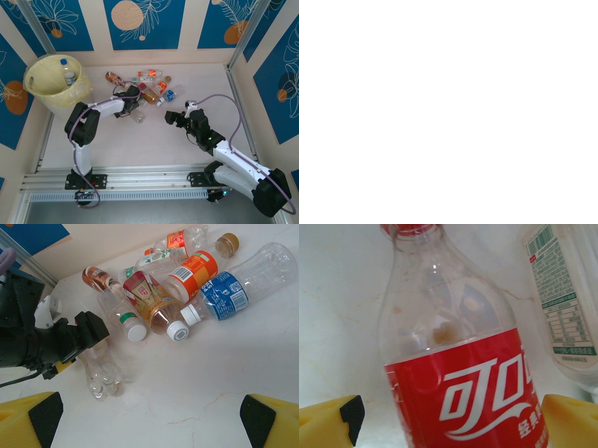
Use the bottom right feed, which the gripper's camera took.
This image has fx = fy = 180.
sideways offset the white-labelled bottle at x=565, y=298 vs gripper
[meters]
right: 0.060 meters
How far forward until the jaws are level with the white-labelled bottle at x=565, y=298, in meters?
0.026 meters
